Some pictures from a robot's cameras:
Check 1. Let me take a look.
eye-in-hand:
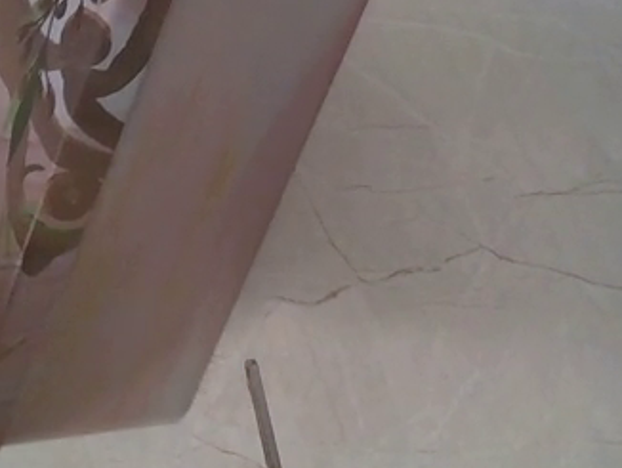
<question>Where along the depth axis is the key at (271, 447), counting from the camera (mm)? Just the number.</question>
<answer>222</answer>
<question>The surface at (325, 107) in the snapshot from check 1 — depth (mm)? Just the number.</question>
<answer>225</answer>
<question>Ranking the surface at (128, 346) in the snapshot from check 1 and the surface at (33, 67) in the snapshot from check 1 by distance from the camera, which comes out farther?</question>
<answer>surface at (128, 346) in the snapshot from check 1</answer>
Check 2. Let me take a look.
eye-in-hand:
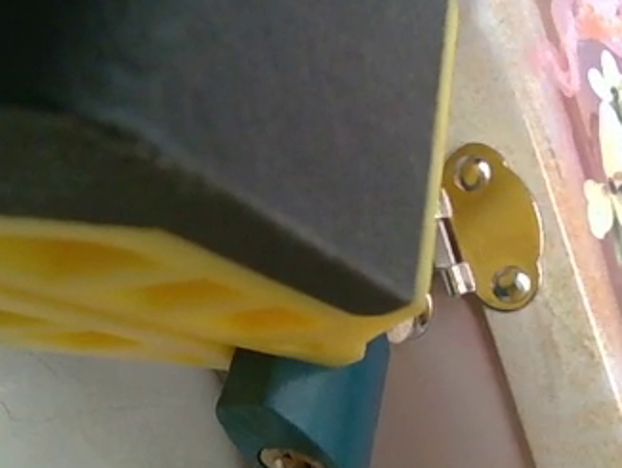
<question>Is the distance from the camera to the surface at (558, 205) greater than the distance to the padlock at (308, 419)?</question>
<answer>yes</answer>
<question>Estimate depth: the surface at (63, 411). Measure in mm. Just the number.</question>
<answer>141</answer>
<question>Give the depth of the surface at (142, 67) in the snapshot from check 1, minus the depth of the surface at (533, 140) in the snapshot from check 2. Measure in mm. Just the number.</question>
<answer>63</answer>
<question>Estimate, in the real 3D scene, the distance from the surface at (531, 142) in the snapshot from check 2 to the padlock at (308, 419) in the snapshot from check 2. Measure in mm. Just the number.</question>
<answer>50</answer>
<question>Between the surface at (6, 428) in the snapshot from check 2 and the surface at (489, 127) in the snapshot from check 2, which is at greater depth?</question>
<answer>surface at (6, 428) in the snapshot from check 2</answer>
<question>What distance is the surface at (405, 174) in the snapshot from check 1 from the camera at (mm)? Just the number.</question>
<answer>209</answer>
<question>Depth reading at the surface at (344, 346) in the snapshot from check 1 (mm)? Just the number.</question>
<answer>213</answer>
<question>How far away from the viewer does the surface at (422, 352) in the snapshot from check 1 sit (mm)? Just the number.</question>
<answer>200</answer>
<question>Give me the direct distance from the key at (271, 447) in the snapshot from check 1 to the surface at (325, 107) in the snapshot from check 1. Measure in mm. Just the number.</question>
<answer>103</answer>
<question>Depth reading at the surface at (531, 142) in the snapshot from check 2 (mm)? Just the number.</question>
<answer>102</answer>
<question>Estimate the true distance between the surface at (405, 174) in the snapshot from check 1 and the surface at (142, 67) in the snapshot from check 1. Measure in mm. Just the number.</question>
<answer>79</answer>
